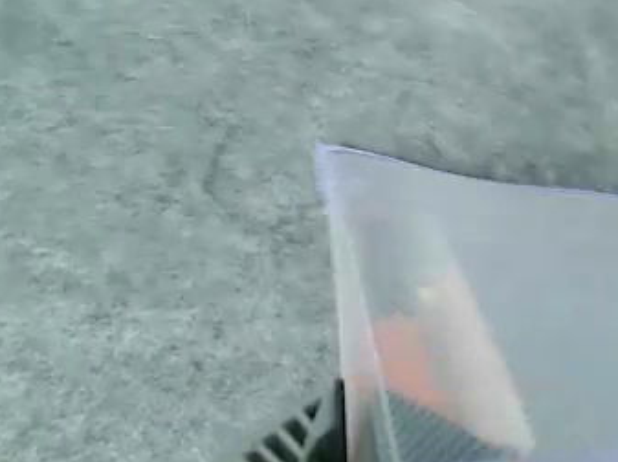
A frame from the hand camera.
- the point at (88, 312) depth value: 27.2 cm
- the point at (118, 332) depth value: 27.1 cm
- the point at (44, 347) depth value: 26.9 cm
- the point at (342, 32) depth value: 29.5 cm
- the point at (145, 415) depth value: 26.8 cm
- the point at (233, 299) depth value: 27.6 cm
